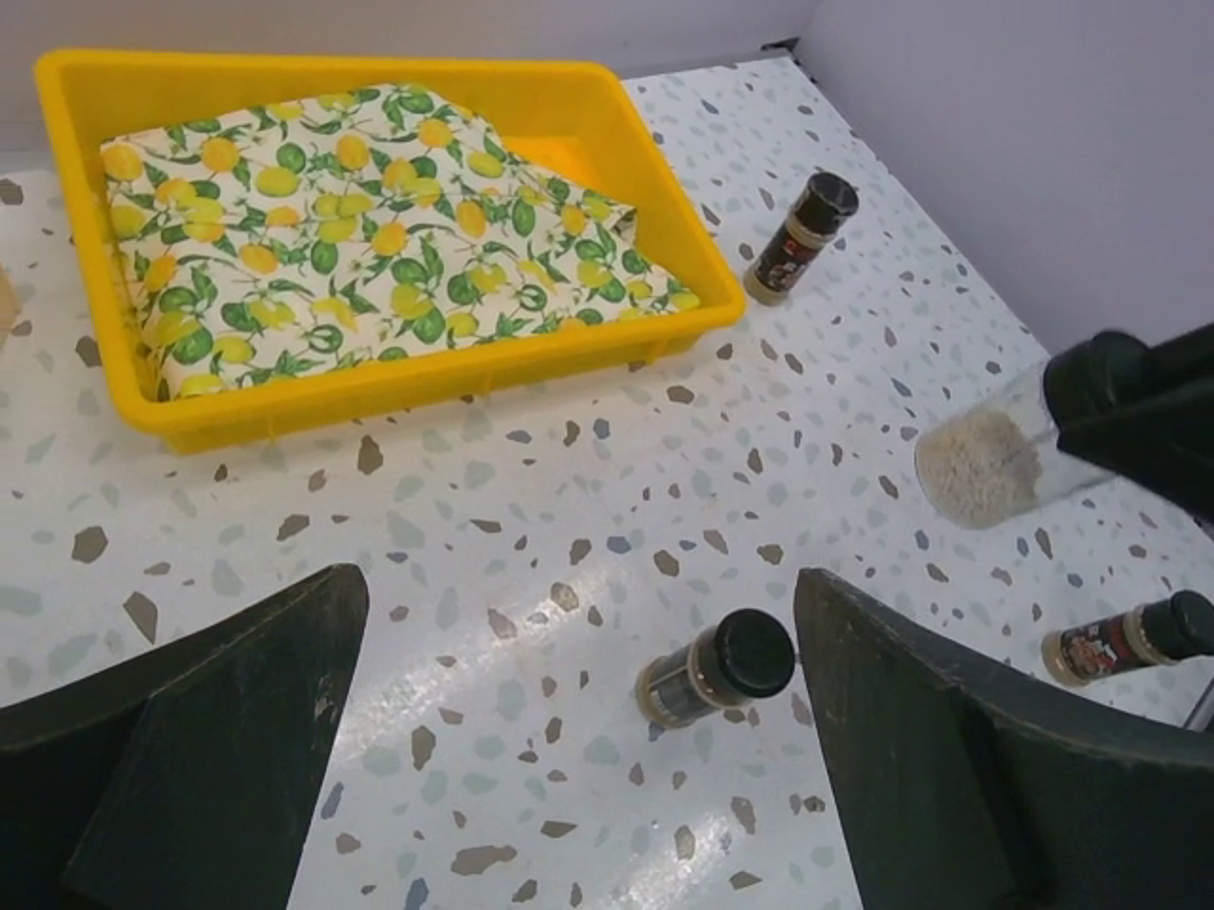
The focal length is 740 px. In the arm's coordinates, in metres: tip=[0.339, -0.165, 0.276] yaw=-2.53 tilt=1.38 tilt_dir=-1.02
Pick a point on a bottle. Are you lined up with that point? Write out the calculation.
Bottle: pixel (740, 662)
Where the gripper would land if lowered straight down: (431, 767)
Offset right in the picture ≈ 0.120 m
Offset up in the picture ≈ 0.035 m
Picture right, in the arm's axes = (cos(yaw), sin(yaw)) = (cos(-2.53), sin(-2.53)) = (-0.819, -0.574)
Picture up, in the arm's axes = (-sin(yaw), cos(yaw)) = (0.574, -0.819)
Move = offset right * picture right + offset up * picture up = 0.120 * (-0.819, -0.574) + 0.035 * (0.574, -0.819) = (-0.078, -0.098) m
New position = tip + move = (0.339, -0.165) + (-0.078, -0.098) = (0.261, -0.263) m
Distance to move = sqrt((-0.078)^2 + (-0.098)^2) = 0.125 m
Lined up (within 0.02 m)? 0.125 >= 0.02, so no
